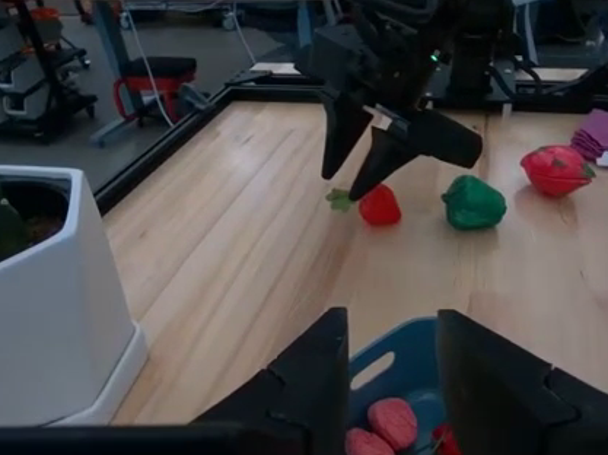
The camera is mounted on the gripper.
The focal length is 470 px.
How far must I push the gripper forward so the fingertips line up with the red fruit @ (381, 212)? 0.336 m
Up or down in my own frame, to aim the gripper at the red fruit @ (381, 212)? down
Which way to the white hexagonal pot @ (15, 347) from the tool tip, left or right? left
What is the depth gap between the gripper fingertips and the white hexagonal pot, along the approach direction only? 0.113 m
